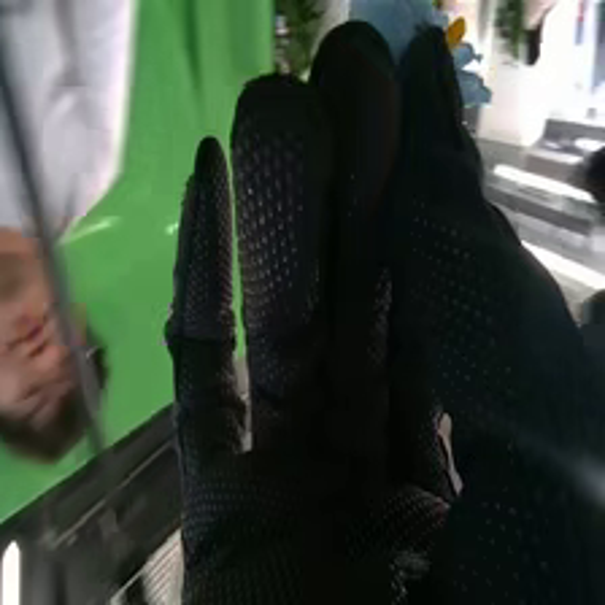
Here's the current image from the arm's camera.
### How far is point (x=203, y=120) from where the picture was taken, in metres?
Its depth is about 1.239 metres.

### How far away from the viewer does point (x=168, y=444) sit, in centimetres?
Close to 282.5 centimetres.

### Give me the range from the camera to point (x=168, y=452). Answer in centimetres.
The depth is 274.7 centimetres.

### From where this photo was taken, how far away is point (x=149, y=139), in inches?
The camera is 44.3 inches from point (x=149, y=139).

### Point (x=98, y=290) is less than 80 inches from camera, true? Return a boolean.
true

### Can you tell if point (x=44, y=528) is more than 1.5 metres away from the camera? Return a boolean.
true

